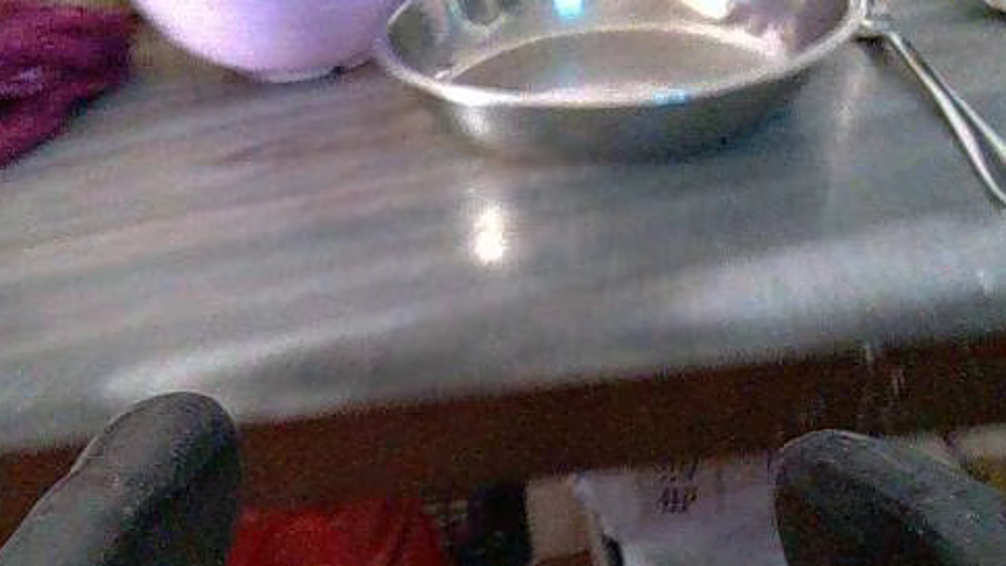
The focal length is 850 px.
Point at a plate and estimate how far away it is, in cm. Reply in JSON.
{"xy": [629, 42], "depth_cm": 31.3}
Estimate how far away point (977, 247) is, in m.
0.211
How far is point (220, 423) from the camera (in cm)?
9.4
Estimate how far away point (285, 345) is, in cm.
21.7
